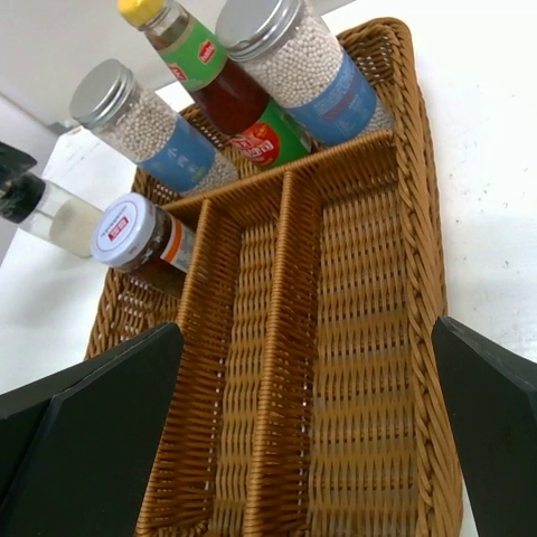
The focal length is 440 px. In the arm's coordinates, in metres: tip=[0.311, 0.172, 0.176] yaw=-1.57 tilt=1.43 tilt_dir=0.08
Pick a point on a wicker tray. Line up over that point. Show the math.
Wicker tray: at (308, 425)
Spot straight below the gripper: (405, 393)
Error right in the image ≈ -0.086 m
Error up in the image ≈ 0.003 m
Image right, in the arm's axes = (cos(yaw), sin(yaw)) = (cos(-1.57), sin(-1.57)) = (0.001, -1.000)
Image up, in the arm's axes = (-sin(yaw), cos(yaw)) = (1.000, 0.001)
Move = error right · image right + error up · image up = -0.086 · (0.001, -1.000) + 0.003 · (1.000, 0.001) = (0.003, 0.086) m
Target = tip + move = (0.311, 0.172) + (0.003, 0.086) = (0.314, 0.258) m
Distance to move = √(0.003² + 0.086²) = 0.086 m
Lined up to begin with (within 0.02 m)? 0.086 ≥ 0.02, so no
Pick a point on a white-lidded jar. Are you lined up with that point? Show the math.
White-lidded jar: at (280, 39)
Spot straight below the gripper: (405, 393)
Error right in the image ≈ -0.021 m
Error up in the image ≈ 0.190 m
Image right, in the arm's axes = (cos(yaw), sin(yaw)) = (cos(-1.57), sin(-1.57)) = (0.001, -1.000)
Image up, in the arm's axes = (-sin(yaw), cos(yaw)) = (1.000, 0.001)
Move = error right · image right + error up · image up = -0.021 · (0.001, -1.000) + 0.190 · (1.000, 0.001) = (0.190, 0.021) m
Target = tip + move = (0.311, 0.172) + (0.190, 0.021) = (0.501, 0.193) m
Distance to move = √(0.190² + 0.021²) = 0.191 m
Lined up (within 0.02 m)? 0.191 ≥ 0.02, so no
